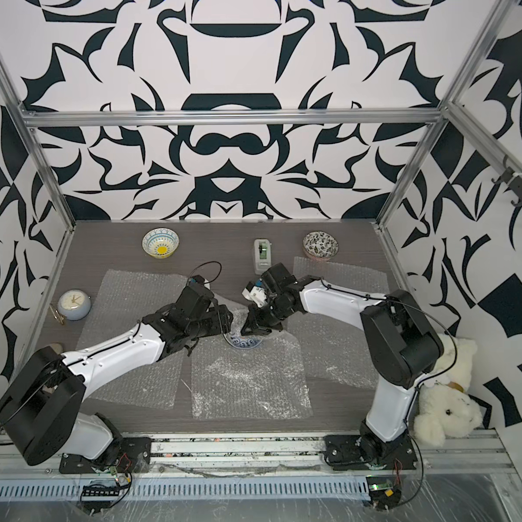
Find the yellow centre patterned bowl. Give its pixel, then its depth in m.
(158, 242), 1.143 m
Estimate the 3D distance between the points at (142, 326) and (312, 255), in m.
0.685
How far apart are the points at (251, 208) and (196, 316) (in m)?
0.659
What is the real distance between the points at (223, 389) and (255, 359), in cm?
11.5
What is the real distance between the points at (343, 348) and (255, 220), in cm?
56.2
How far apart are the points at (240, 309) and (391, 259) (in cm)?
61.7
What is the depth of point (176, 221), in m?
1.256
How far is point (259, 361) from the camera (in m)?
0.882
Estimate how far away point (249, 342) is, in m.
0.918
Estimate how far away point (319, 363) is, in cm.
88.9
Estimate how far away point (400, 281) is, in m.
1.090
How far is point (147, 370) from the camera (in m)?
0.874
